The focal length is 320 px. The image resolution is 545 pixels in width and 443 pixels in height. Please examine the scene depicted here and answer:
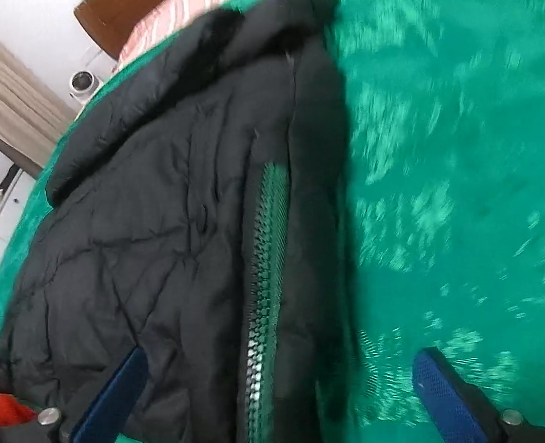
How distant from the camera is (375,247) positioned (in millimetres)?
155

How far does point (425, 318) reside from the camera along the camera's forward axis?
4.97 inches

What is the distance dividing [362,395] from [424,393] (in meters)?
0.04

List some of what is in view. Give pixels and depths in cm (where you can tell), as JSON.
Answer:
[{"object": "green blanket", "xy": [505, 212]}, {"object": "jacket", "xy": [151, 253], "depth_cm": 20.2}]

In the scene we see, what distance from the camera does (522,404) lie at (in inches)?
3.18

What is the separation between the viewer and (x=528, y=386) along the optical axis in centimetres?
8.3

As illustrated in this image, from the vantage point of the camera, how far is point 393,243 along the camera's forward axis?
151 millimetres

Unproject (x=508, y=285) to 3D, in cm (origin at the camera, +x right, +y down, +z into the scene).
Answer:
(10.7, 2.6, 11.2)

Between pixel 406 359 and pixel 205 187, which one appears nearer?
pixel 406 359

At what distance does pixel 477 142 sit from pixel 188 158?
20.1 centimetres

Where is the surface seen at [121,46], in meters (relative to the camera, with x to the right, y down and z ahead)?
(-0.988, -1.183, 1.687)

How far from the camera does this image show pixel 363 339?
13.5cm

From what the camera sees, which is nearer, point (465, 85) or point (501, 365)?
point (501, 365)

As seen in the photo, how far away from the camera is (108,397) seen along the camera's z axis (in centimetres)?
7.1

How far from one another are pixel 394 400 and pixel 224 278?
3.69 inches

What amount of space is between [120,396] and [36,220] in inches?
32.45

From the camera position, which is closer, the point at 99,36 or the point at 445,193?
the point at 445,193

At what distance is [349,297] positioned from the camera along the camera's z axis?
15.0cm
